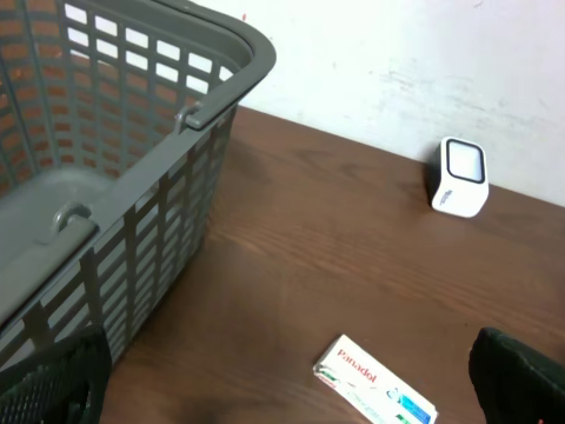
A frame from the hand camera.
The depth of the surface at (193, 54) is 38cm.
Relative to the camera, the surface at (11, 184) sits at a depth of 45cm.
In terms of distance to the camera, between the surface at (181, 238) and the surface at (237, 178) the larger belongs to the surface at (237, 178).
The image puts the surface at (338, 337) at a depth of 46cm.
